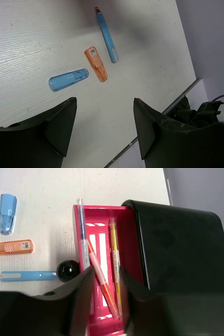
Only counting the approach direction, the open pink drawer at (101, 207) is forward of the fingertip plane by 3.7 inches.
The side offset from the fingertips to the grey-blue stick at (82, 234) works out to 1.2 inches to the left.
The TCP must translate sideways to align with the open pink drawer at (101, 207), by 0.4 inches to the left.
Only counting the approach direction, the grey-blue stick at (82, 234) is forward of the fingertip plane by 1.8 inches.
